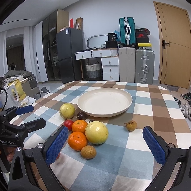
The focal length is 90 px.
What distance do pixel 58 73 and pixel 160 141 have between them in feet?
9.200

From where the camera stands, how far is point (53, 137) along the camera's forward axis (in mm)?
78

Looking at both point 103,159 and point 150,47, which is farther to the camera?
point 150,47

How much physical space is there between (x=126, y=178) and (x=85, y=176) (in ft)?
0.236

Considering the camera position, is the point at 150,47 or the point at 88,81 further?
the point at 150,47

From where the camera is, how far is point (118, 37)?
1485mm

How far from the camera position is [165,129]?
0.568ft

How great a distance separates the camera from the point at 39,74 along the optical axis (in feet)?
9.513

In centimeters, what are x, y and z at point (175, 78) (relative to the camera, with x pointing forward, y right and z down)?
(146.4, 183.5, -44.7)

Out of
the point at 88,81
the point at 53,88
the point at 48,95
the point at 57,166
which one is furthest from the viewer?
the point at 53,88

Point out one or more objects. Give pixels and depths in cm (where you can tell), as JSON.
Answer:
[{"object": "smaller brown longan", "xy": [130, 125], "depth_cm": 19.2}, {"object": "round cream shallow plate", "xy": [86, 108]}]

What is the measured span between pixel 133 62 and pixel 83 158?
1626mm

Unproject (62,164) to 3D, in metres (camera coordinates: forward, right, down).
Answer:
(0.137, -0.074, 0.138)

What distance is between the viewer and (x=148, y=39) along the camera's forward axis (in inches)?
47.17

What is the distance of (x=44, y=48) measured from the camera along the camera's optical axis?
2.281 m

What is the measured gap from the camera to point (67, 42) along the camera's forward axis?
5.870 ft

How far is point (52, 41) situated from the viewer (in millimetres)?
2092

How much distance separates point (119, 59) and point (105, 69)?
0.352 m
